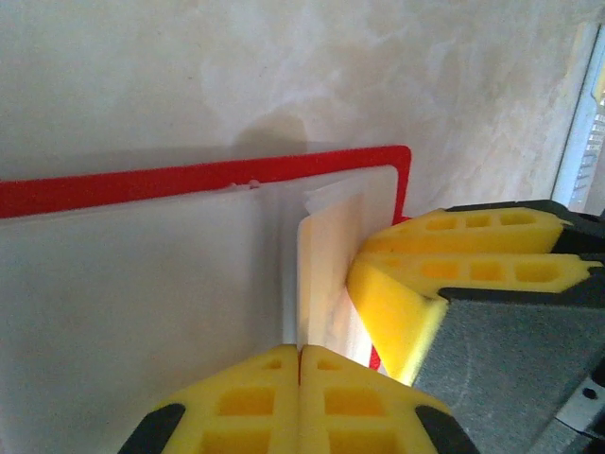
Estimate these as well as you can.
How far away does pixel column 374, row 21 sit from the point where this was shot, in cm? No need to be exact. Around 11 centimetres.
Tell me the distance from the camera to pixel column 121, row 29. (Unit: cm) No need to be exact. 7 centimetres.
How much more distant from the viewpoint is pixel column 209, row 207 than pixel column 61, row 21, in cm? No need to be exact. Pixel column 209, row 207 is 2 centimetres farther back.
How far is it from pixel column 419, row 144 over to pixel column 209, row 207, in cm? No need to be exact. Approximately 10 centimetres.
